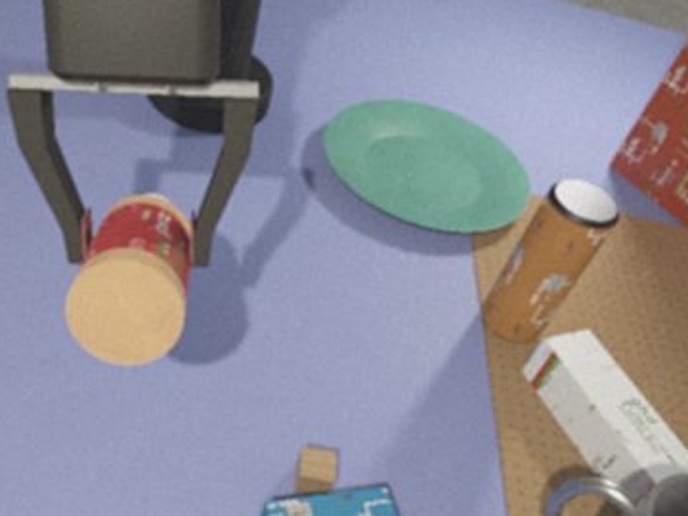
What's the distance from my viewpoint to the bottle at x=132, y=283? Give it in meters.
0.342
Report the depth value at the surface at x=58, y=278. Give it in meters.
0.571
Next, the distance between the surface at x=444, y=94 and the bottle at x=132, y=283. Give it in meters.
0.657
